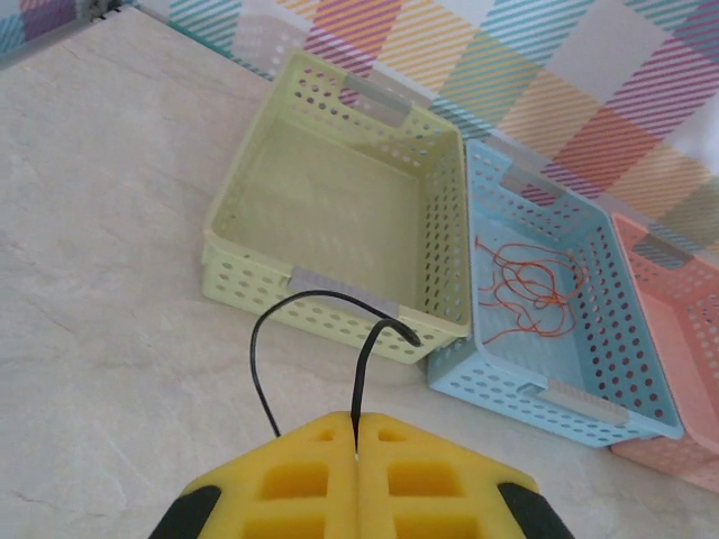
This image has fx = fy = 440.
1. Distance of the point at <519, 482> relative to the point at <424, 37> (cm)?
Approximately 54.2 centimeters
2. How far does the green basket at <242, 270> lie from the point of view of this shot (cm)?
Approximately 30.7 centimeters
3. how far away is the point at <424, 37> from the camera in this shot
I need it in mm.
Approximately 510 millimeters
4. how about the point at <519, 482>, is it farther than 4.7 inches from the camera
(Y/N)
N
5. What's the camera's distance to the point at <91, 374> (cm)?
Approximately 28.3 centimeters
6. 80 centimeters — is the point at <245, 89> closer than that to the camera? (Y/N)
Y
